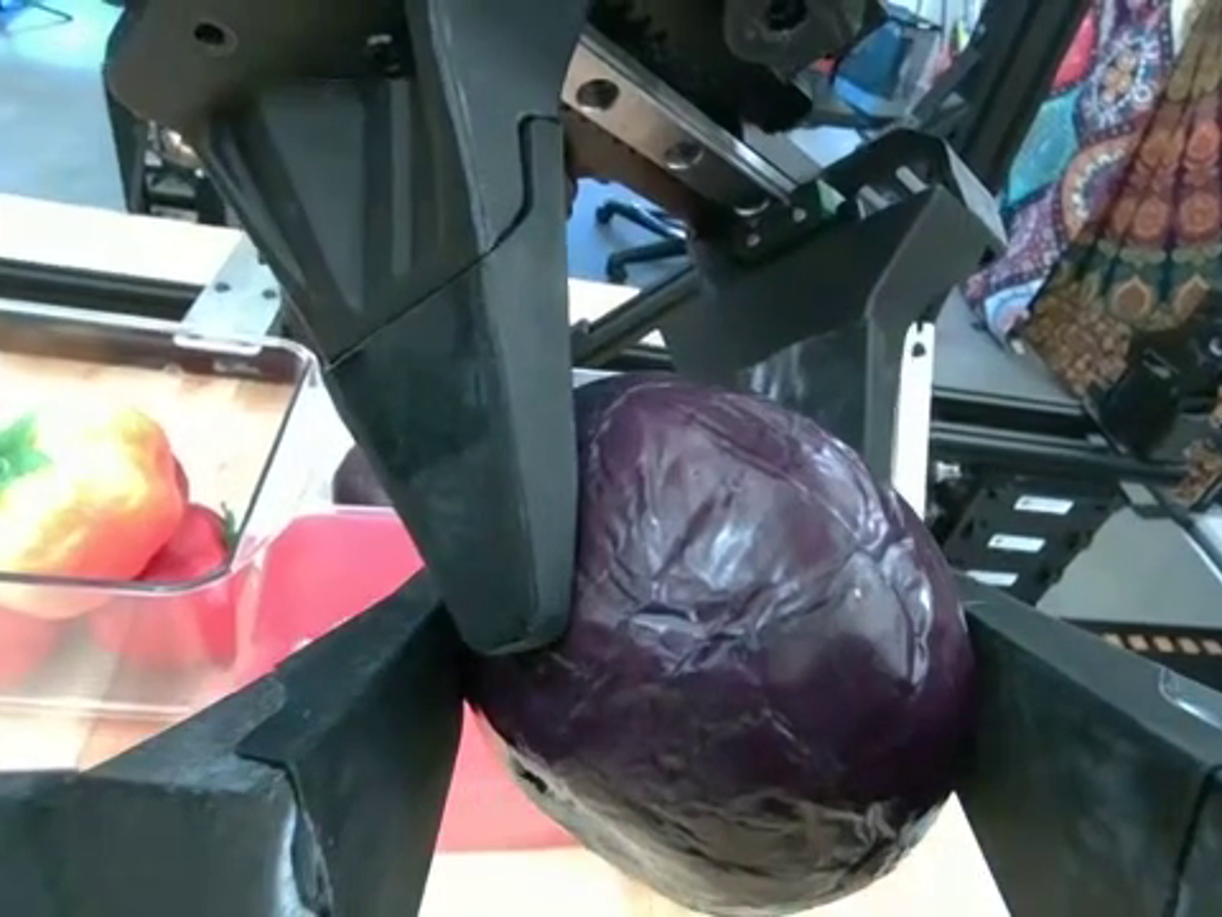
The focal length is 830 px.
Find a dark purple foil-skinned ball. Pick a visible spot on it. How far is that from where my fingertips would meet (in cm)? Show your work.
Where the fingertips would meet: at (693, 612), depth ≈ 11.0 cm
Dark purple foil-skinned ball: at (729, 727), depth ≈ 7.5 cm
Forward = object depth - fingertip depth = 7.5 - 11.0 = -3.5 cm
Right of the fingertips ≈ 0.0 cm
Down from the fingertips ≈ 0.4 cm
Straight-line distance = sqrt(forward^2 + right^2 + down^2) = sqrt((-3.5)^2 + 0.0^2 + 0.4^2) = 3.5 cm
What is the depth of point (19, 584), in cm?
26.3
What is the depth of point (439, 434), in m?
0.084
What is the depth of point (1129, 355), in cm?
62.3
